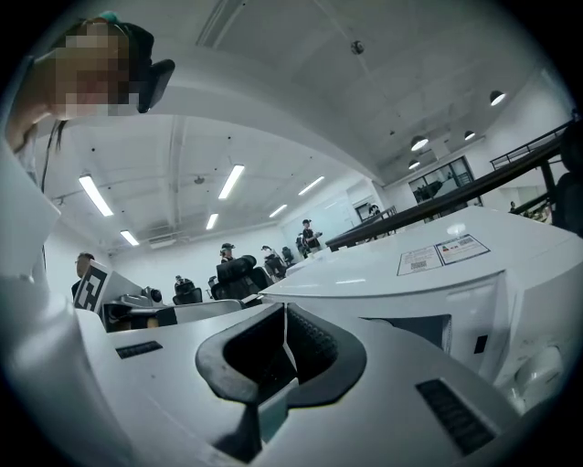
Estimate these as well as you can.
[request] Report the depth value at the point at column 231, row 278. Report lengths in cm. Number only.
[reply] 110.6
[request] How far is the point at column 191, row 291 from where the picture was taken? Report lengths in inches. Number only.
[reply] 75.2
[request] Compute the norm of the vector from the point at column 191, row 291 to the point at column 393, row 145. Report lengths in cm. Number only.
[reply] 632.0
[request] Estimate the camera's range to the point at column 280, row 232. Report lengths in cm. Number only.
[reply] 576.1
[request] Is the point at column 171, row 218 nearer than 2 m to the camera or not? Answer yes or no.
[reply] No
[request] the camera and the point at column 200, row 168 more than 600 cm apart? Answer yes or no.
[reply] No
